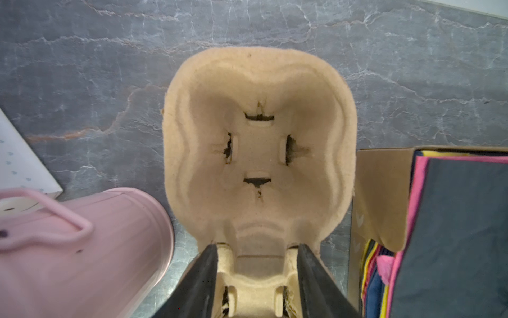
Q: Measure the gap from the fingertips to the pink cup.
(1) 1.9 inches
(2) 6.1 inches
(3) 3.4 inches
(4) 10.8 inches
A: (3) 3.4 inches
